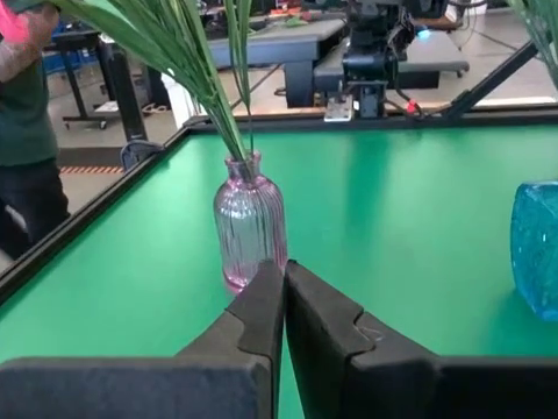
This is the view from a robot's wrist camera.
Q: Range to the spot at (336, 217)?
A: Somewhere near 456 millimeters.
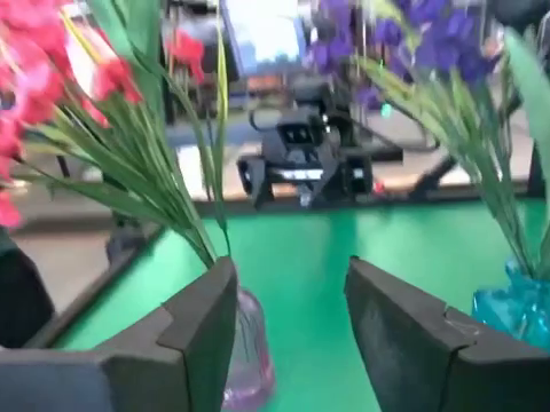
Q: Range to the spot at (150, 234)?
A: Somewhere near 696 millimeters.
